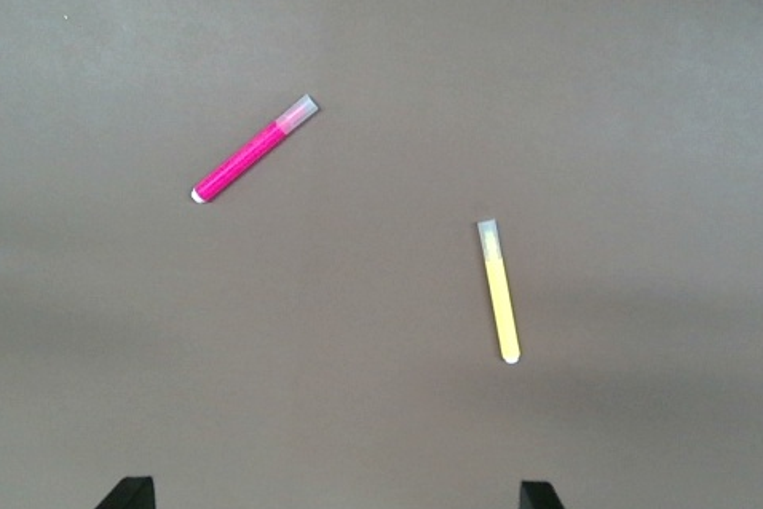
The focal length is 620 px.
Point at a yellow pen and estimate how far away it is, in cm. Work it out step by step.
Location: (489, 228)
Edge pixels: (486, 220), (512, 363)
Apparent size = √((512 - 486)² + (363 - 220)²) = 145 px
Real size ≈ 13.4 cm
Distance = focal length × real size / apparent size = 620 × 13.4 / 145 = 57.3 cm
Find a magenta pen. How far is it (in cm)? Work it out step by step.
Location: (219, 179)
Edge pixels: (194, 200), (312, 101)
Apparent size = √((312 - 194)² + (200 - 101)²) = 154 px
Real size ≈ 13.3 cm
Distance = focal length × real size / apparent size = 620 × 13.3 / 154 = 53.5 cm
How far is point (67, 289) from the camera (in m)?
0.566
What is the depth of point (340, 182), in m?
0.541
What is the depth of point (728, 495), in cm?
59.8
